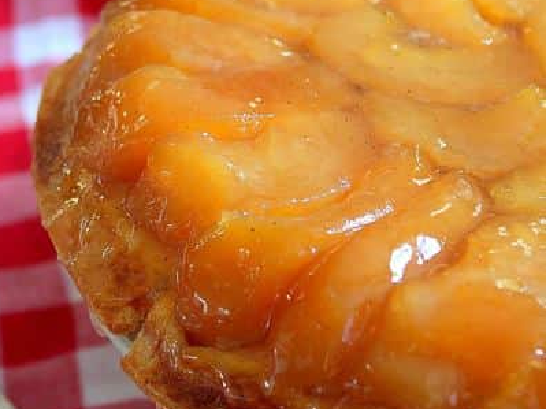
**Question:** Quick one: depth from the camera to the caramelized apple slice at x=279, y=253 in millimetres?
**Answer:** 476 mm

